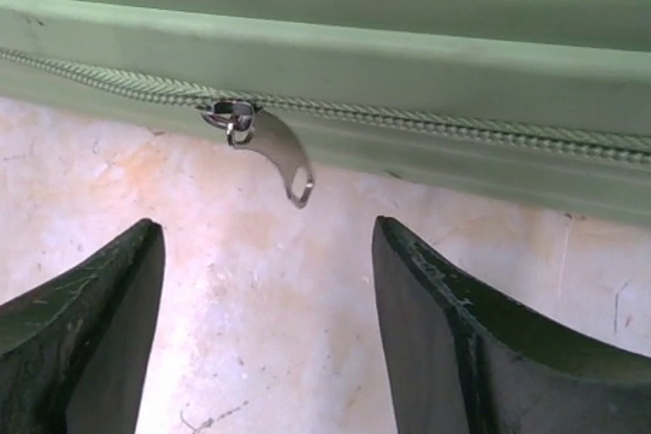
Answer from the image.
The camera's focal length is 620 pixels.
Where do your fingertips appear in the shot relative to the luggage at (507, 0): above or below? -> Below.
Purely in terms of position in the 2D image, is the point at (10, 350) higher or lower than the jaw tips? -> Lower.
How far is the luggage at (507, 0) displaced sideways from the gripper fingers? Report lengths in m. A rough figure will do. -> 0.04 metres right.
